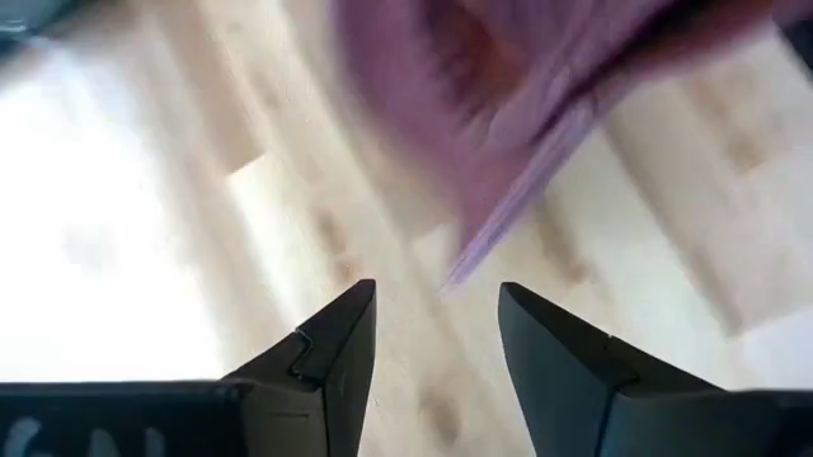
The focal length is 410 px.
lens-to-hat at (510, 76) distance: 23.3 cm.
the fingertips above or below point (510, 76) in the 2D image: Below.
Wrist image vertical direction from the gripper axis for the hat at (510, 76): Up.
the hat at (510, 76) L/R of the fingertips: Right.
